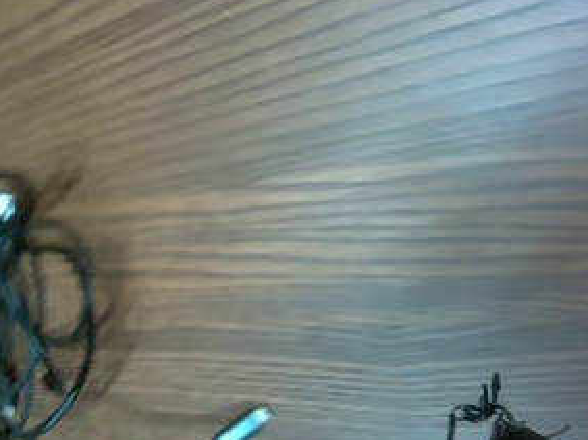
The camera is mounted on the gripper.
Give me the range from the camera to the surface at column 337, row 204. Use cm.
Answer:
about 31.9 centimeters
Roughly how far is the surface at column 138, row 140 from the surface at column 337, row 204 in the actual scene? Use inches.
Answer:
about 4.3 inches
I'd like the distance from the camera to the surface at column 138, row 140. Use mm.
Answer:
about 345 millimeters
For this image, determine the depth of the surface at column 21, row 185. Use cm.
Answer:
about 37.1 centimeters
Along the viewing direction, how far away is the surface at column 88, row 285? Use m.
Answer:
about 0.364 meters
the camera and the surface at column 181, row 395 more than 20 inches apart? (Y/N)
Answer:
N
